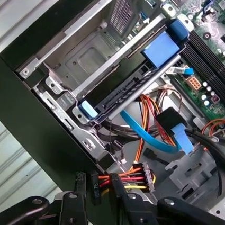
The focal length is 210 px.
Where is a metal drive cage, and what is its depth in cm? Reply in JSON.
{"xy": [89, 61], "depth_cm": 34.0}
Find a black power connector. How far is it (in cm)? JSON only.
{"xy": [146, 175], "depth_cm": 17.5}
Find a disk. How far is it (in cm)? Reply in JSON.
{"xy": [126, 84], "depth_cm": 19.0}
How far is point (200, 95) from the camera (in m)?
0.323
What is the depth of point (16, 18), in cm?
34.3
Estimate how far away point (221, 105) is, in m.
0.324
